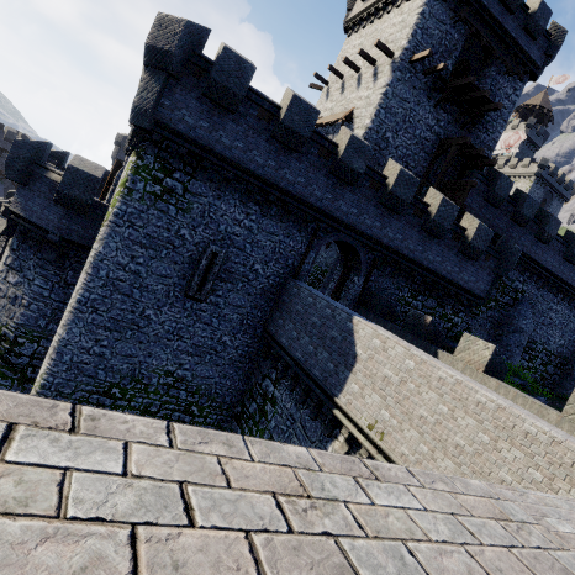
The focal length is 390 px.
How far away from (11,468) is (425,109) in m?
27.3

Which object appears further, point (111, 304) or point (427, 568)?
point (111, 304)

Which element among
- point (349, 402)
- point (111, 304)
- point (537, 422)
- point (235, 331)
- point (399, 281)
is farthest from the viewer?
point (399, 281)

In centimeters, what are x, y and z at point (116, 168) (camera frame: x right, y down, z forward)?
(-961, -671, 2236)

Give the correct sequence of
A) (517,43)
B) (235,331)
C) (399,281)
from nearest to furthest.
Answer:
1. (235,331)
2. (399,281)
3. (517,43)

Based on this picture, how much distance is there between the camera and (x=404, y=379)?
10.3m

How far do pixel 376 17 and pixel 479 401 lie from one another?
91.5 feet

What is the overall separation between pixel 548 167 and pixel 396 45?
5820 centimetres

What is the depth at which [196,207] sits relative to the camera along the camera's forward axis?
52.3 ft

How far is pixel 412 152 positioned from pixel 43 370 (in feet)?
74.7

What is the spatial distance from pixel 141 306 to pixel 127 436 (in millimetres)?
15500

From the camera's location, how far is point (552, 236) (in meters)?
27.3

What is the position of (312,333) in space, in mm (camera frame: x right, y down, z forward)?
(948, 1714, 14658)

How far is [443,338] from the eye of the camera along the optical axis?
16.2m

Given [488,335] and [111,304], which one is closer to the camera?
[111,304]

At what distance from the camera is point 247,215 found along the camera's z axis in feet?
55.2

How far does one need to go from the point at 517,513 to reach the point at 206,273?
1510 centimetres

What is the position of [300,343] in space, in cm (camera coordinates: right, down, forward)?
(51, 215, 1514)

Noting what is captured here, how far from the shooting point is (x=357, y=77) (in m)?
26.5

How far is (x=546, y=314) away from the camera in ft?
101

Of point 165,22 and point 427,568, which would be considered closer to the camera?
point 427,568

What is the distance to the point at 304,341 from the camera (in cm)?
1498

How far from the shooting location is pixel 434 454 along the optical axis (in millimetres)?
8794
